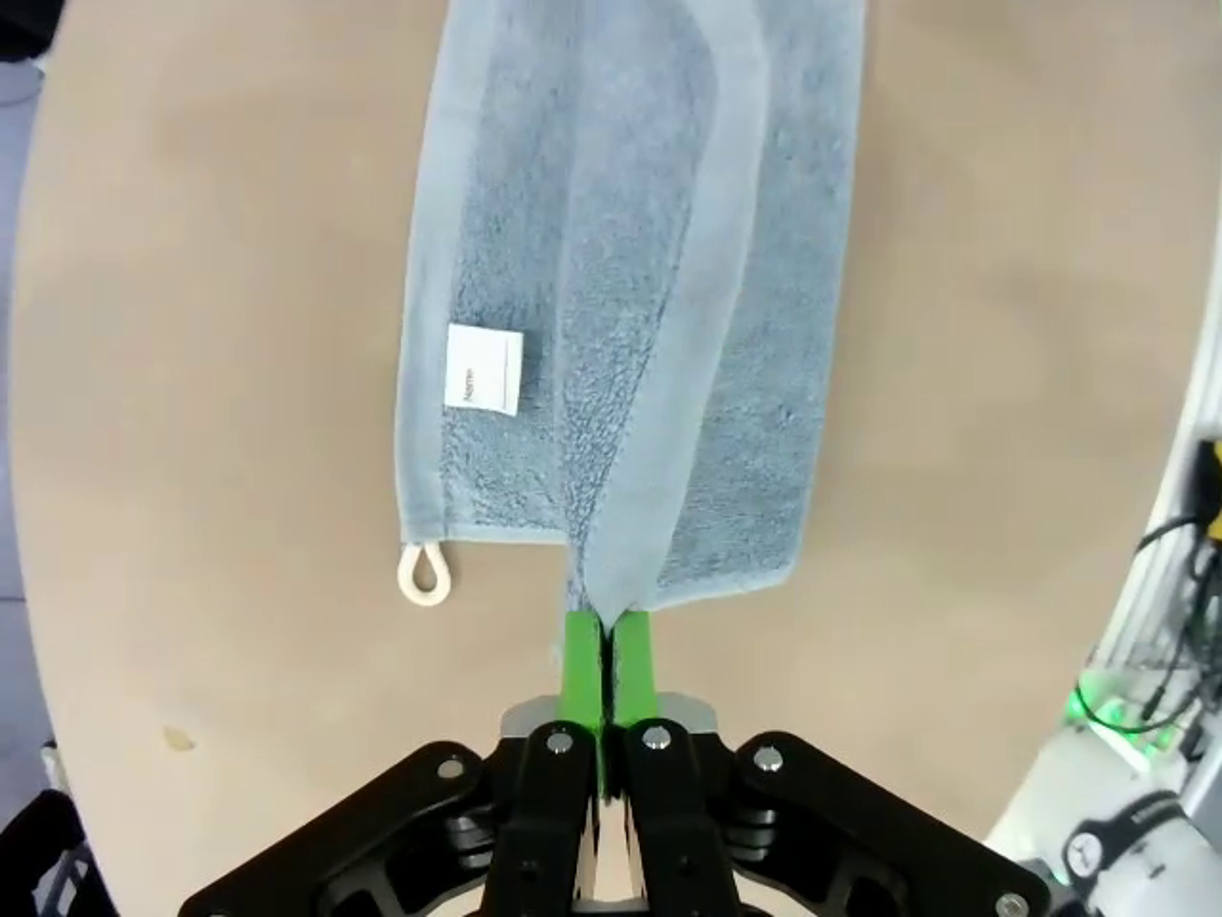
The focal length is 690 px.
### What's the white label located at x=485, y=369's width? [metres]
About 0.029 metres, judging by the image.

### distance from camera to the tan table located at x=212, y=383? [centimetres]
Around 25.6 centimetres.

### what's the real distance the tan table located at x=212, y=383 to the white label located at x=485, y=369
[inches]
4.7 inches

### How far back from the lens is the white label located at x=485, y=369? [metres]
Maybe 0.257 metres.

